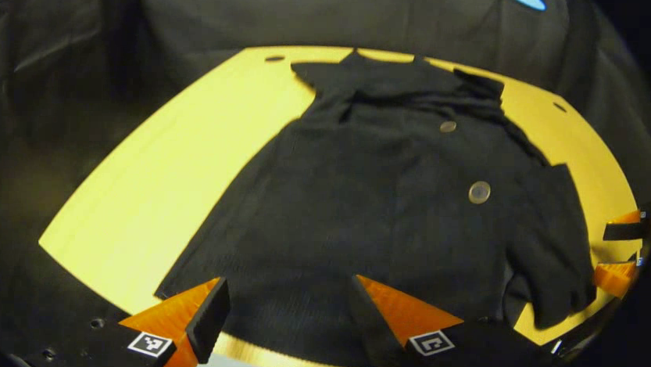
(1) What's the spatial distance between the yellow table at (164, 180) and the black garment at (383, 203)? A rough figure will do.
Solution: ~0.22 m.
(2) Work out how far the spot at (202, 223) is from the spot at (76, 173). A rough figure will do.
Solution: ~0.54 m.
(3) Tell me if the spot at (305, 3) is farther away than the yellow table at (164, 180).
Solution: Yes.
